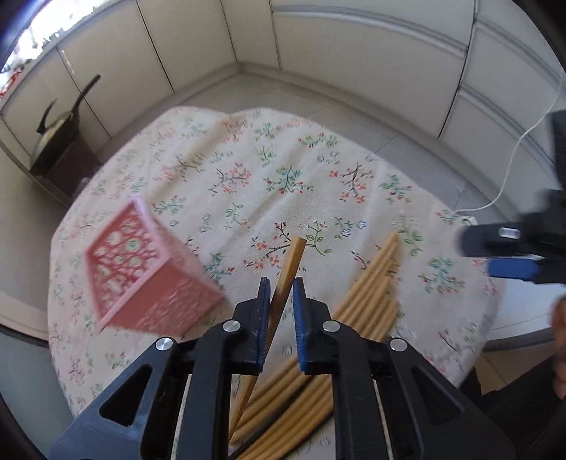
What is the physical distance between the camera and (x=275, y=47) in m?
0.710

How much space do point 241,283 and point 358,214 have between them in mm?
139

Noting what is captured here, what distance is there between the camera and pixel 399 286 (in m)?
0.182

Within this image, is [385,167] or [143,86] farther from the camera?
[143,86]

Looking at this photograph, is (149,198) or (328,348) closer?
(328,348)

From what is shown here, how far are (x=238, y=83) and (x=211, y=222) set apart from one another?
108.8 cm

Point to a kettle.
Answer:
[58,127]

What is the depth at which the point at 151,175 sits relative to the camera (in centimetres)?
28.5

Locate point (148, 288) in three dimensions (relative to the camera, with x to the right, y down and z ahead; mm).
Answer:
(-81, 34, 110)

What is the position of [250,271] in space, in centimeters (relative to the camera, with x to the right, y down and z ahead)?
(-3.1, 3.8, 20.7)

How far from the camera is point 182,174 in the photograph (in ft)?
0.919

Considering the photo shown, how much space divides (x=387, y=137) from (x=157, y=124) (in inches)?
27.29

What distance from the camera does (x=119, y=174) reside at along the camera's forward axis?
12.22 inches

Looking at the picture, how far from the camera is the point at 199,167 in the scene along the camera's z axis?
0.287 metres

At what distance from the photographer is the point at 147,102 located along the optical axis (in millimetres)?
806

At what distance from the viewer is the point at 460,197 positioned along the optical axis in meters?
0.505

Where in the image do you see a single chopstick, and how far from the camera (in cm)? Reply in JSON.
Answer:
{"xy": [288, 269], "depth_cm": 13.9}

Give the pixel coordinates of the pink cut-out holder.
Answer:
(142,272)

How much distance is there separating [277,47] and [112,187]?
87.3cm

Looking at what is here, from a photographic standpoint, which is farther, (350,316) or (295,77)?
(295,77)
